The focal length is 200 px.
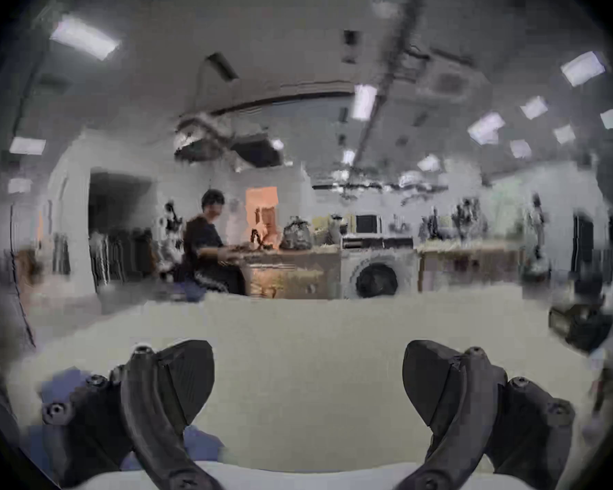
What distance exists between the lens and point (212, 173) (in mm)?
5763

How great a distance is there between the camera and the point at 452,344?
17.96 inches

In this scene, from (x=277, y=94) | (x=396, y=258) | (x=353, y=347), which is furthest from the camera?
(x=277, y=94)

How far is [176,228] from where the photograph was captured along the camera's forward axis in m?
3.27

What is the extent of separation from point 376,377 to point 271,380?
25.9 cm

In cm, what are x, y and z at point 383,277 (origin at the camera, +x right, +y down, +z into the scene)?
(61.5, 25.8, 147.5)

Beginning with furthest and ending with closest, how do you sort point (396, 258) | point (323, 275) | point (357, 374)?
point (323, 275) > point (396, 258) > point (357, 374)

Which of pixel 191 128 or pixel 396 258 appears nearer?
pixel 396 258

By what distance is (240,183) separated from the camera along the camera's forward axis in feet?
21.33

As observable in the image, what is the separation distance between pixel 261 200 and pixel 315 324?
669.3cm

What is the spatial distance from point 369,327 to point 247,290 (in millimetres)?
1494

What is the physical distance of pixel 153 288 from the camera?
111.25 inches

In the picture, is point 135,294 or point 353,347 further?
point 135,294

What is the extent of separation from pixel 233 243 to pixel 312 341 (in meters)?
6.18

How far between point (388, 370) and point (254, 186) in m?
6.84

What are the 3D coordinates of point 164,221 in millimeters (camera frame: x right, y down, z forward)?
(-2629, -459, 3018)

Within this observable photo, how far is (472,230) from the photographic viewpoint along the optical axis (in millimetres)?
3252

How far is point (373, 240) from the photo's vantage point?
1.42 metres

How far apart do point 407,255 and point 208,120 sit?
448.3cm

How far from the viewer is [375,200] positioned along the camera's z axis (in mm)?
8051

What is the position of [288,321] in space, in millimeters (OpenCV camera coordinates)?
(-70, 299, 731)

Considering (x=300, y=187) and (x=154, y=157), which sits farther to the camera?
(x=300, y=187)

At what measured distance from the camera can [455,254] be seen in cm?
136.0
